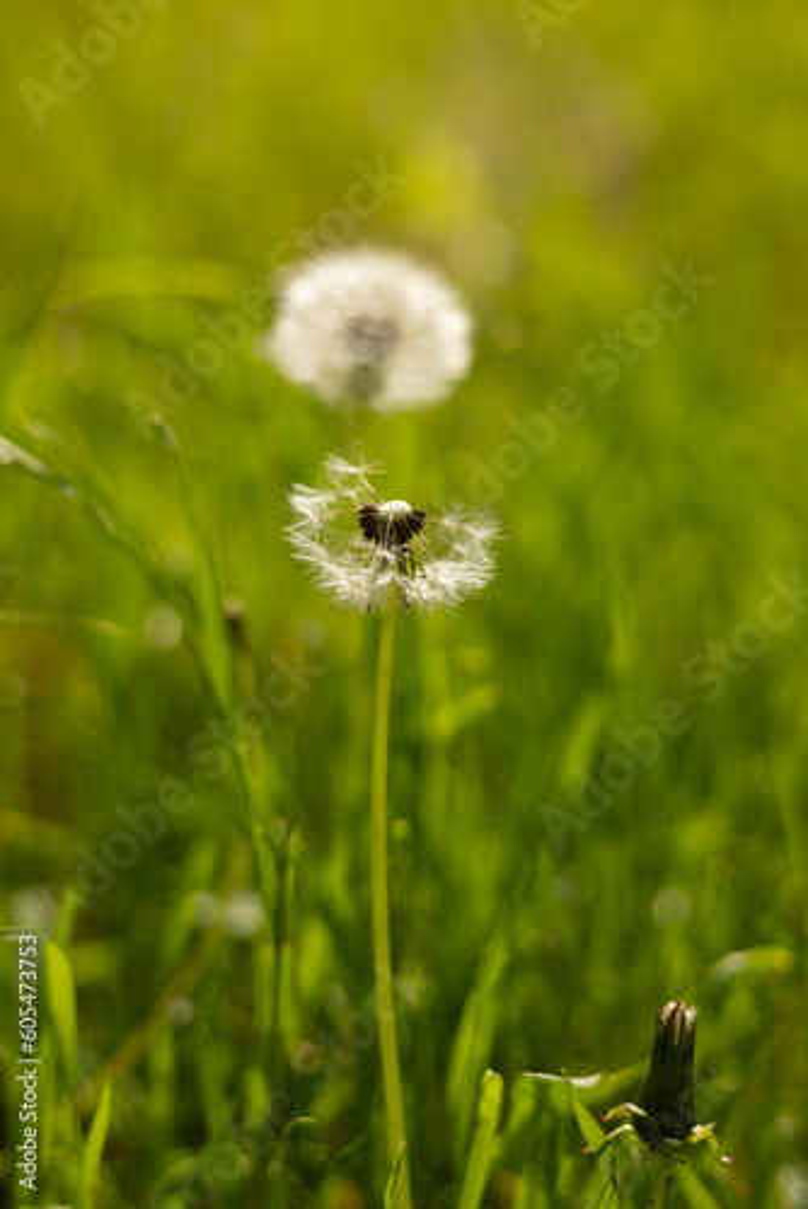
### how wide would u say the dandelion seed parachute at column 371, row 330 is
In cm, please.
It measures about 5.4 centimetres.

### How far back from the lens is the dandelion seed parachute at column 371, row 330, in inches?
Looks like 21.7 inches.

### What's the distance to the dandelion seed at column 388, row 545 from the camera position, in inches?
Approximately 14.0 inches.

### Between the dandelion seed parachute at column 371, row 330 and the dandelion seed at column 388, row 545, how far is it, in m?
Around 0.205 metres, point to point.

